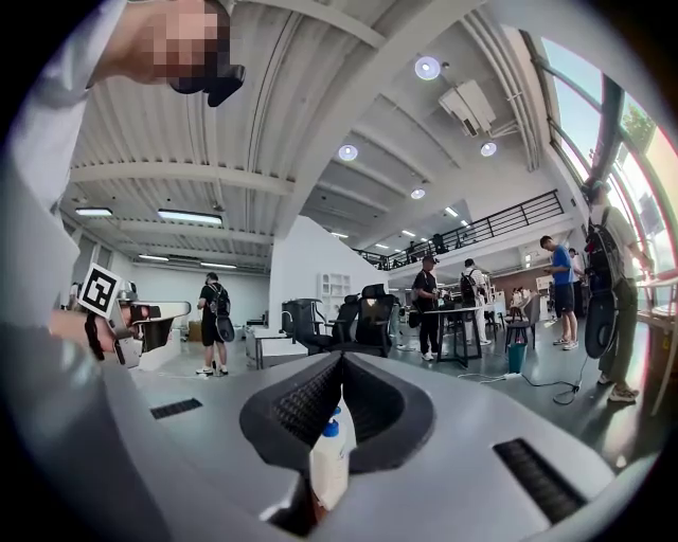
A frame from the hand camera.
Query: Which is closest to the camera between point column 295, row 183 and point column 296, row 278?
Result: point column 295, row 183
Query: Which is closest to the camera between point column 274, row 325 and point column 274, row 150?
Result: point column 274, row 150
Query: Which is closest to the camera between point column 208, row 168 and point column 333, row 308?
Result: point column 208, row 168
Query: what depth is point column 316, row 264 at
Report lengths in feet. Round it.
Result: 14 feet
